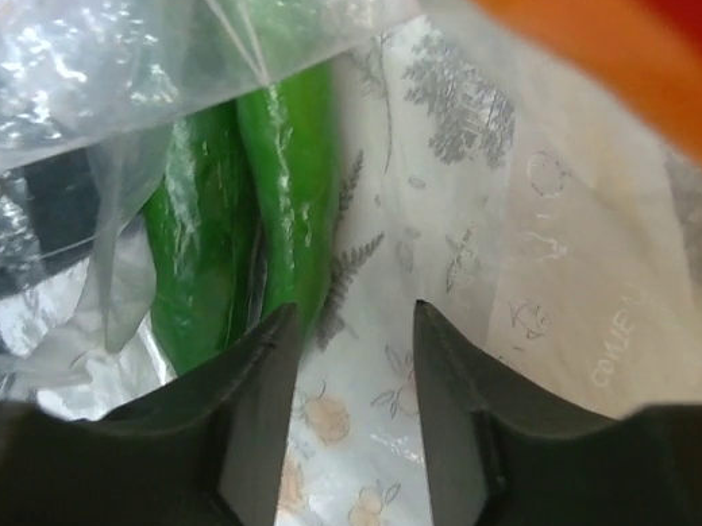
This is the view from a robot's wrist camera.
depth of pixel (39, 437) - 4 centimeters
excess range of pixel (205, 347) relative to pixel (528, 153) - 4 centimeters
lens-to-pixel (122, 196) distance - 18 centimeters
